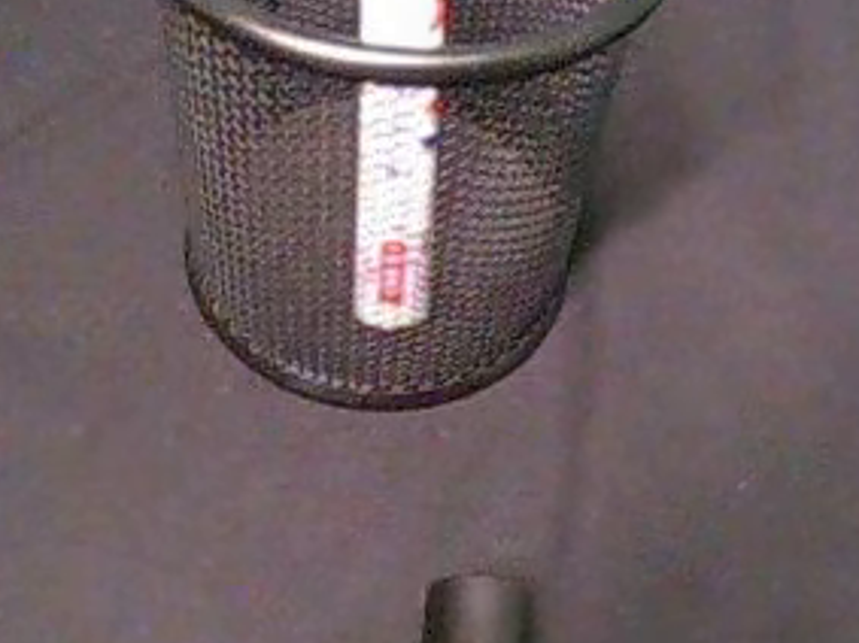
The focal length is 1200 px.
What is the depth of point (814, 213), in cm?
28.0
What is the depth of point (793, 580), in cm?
22.8
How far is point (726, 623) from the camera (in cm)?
22.2
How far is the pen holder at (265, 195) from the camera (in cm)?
19.1
